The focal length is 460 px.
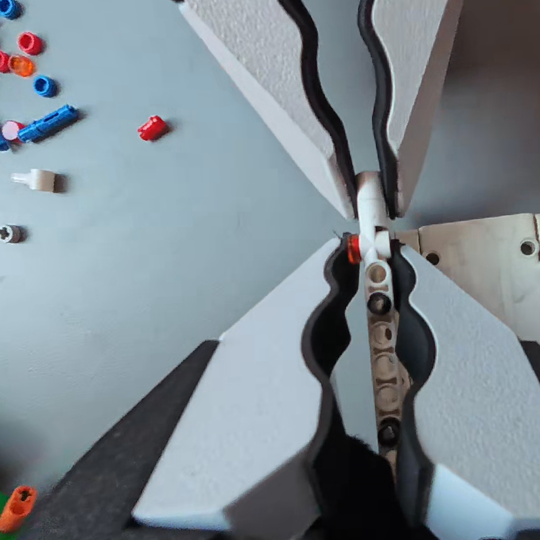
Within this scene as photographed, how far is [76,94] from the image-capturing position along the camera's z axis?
210 millimetres

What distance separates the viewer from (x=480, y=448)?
66 millimetres

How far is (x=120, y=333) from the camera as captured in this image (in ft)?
0.663

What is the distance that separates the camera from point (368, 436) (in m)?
0.165

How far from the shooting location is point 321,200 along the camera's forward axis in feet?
0.572

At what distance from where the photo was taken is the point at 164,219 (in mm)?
196

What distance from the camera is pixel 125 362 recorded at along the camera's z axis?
201mm
